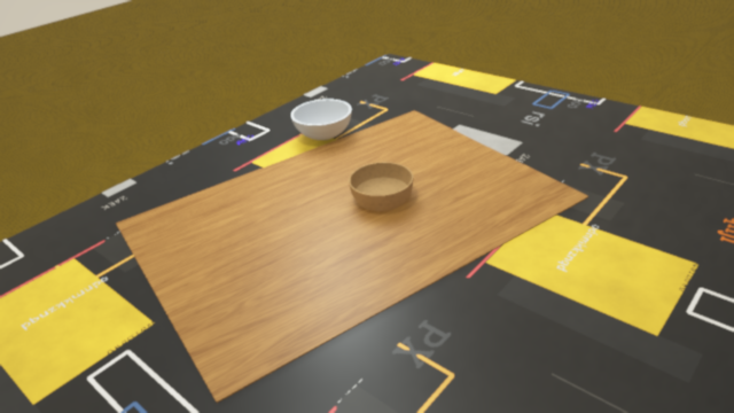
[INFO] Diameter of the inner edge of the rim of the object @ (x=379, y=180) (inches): 3.1 inches
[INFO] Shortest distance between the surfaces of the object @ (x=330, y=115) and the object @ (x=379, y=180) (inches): 4.9 inches
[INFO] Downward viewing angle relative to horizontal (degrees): 34°
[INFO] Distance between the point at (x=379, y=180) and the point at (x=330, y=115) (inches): 8.3 inches
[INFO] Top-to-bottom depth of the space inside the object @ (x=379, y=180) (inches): 0.8 inches
